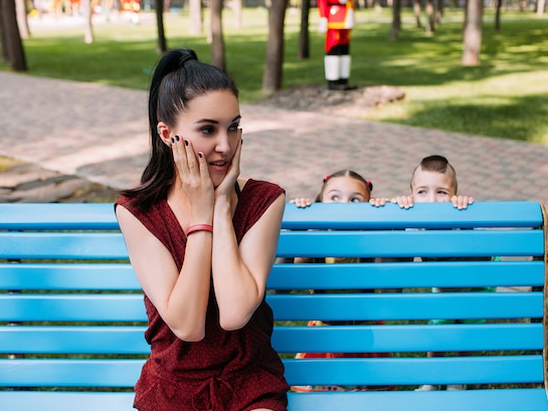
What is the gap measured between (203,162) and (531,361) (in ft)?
4.42

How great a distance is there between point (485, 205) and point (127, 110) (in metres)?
9.73

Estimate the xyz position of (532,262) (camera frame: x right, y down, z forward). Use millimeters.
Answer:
(898, 199, 2130)

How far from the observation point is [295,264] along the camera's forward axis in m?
2.19

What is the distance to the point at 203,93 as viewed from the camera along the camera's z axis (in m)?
1.76

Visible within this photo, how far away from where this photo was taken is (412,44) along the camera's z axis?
889 inches

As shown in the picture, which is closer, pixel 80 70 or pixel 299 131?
pixel 299 131

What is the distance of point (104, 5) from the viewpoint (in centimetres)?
4854

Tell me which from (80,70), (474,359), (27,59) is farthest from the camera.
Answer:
(27,59)

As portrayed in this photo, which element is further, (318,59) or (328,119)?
(318,59)

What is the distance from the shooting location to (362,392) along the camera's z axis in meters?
2.14

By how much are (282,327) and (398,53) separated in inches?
728

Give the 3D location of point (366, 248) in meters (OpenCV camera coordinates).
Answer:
(0.32, 0.15, 2.15)

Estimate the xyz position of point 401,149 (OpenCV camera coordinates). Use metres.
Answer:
(1.62, -0.71, 7.77)

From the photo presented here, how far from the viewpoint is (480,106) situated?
10.3m

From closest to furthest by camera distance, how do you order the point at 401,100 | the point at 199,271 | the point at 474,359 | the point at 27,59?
the point at 199,271, the point at 474,359, the point at 401,100, the point at 27,59

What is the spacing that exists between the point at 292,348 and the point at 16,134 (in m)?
8.21

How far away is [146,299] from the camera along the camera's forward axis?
196 cm

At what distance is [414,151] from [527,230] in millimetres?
5662

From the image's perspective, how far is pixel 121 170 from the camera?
710cm

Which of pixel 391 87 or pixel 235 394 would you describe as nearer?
pixel 235 394

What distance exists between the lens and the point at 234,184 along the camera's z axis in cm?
193

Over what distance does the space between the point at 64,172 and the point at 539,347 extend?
6023mm
